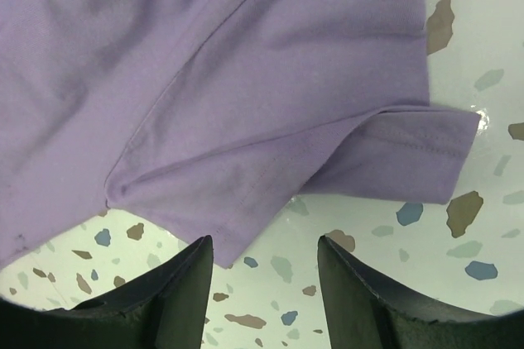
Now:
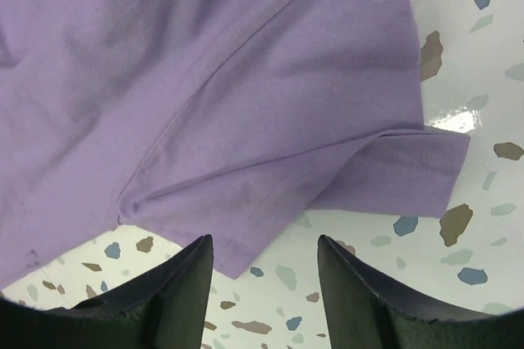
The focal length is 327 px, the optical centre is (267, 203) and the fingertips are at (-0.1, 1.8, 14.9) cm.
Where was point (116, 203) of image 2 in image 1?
[103, 185]
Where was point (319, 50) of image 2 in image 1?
[316, 18]
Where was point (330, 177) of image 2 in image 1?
[325, 157]
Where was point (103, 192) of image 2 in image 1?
[91, 174]
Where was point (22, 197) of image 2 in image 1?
[8, 179]
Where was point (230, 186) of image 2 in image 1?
[221, 168]
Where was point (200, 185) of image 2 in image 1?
[190, 167]
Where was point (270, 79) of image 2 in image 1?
[264, 52]
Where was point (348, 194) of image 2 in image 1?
[346, 178]
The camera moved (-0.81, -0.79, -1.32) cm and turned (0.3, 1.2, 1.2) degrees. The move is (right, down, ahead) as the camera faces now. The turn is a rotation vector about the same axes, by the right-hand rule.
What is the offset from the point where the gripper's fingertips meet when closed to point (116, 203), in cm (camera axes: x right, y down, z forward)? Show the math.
Same point in image 1: (103, 185)
Lens distortion: small
Corrected for the turn = (103, 185) rotated by (-0.3, -1.2, -1.2) degrees = (94, 190)
Disparity in x = 94 - 116 = -22 px
Pixels from centre = 94 - 267 = -173 px
Depth = (focal length · move right - pixels from centre · move ahead) / disparity = (327 · (-0.81) - (-173) · (-1.32)) / (-22) = (-264.87 - 228.36) / (-22) = -493.23 / (-22) = 22.4 cm
Right of the camera = (x - centre x) · depth / focal length = (116 - 267) · 22.4 / 327 = -10.3 cm
Down from the camera = (y - centre y) · depth / focal length = (203 - 203) · 22.4 / 327 = 0.0 cm
From the fingertips = (right, down, depth) - fingertips = (-10.3, 0.0, 22.4) - (-0.1, 1.8, 14.9) = (-10.2, -1.8, 7.5) cm
Between the fingers? no
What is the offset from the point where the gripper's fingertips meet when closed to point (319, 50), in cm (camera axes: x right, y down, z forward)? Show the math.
Same point in image 1: (316, 18)
Lens distortion: small
Corrected for the turn = (316, 18) rotated by (-0.3, -1.2, -1.2) degrees = (305, 20)
Disparity in y = 20 - 50 = -30 px
Pixels from centre = 20 - 203 = -183 px
Depth = (focal length · move down - pixels from centre · move ahead) / disparity = (327 · (-0.79) - (-183) · (-1.32)) / (-30) = (-258.33 - 241.56) / (-30) = -499.89 / (-30) = 16.7 cm
Right of the camera = (x - centre x) · depth / focal length = (319 - 267) · 16.7 / 327 = 2.7 cm
Down from the camera = (y - centre y) · depth / focal length = (50 - 203) · 16.7 / 327 = -7.8 cm
From the fingertips = (right, down, depth) - fingertips = (2.7, -7.8, 16.7) - (-0.1, 1.8, 14.9) = (2.8, -9.6, 1.8) cm
Between the fingers? no
